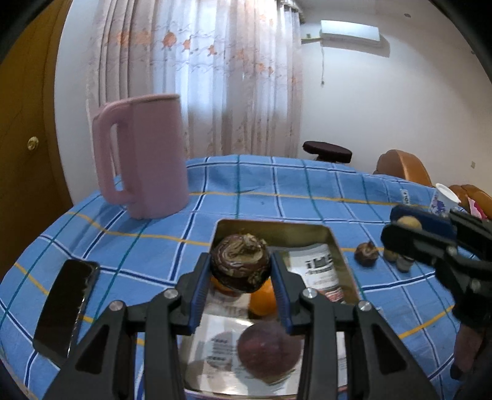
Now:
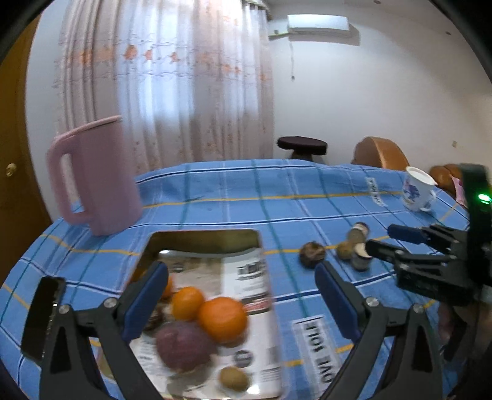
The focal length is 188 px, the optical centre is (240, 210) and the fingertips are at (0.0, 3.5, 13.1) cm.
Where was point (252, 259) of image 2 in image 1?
[318, 254]
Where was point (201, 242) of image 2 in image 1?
[267, 234]
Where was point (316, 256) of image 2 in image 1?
[371, 256]
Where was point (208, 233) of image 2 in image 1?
[277, 225]
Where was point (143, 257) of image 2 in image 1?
[212, 244]
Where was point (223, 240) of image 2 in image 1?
[289, 234]
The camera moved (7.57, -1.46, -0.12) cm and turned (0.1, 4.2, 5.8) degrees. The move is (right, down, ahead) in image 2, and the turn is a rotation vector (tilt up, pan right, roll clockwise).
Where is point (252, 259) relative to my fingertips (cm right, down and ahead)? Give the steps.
Same point in image 1: (318, 254)
Lens distortion: too large to triangulate
Estimated depth ≈ 24.3 cm
Right of the camera ≈ 1.6 cm
Down from the camera ≈ 6.5 cm
From the fingertips = (right, down, depth) − fingertips = (1.6, 6.5, 24.3) − (0.0, 3.5, 13.1) = (1.6, 3.0, 11.2) cm
Would closing now pinch that exact spot? no
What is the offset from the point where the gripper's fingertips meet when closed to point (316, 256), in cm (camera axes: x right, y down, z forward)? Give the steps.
Same point in image 1: (371, 256)
Lens distortion: too large to triangulate
Estimated depth ≈ 22.8 cm
Right of the camera ≈ 9.9 cm
Down from the camera ≈ 6.1 cm
From the fingertips = (right, down, depth) − fingertips = (9.9, 6.1, 22.8) − (0.0, 3.5, 13.1) = (9.9, 2.6, 9.7) cm
Would closing now pinch that exact spot? no
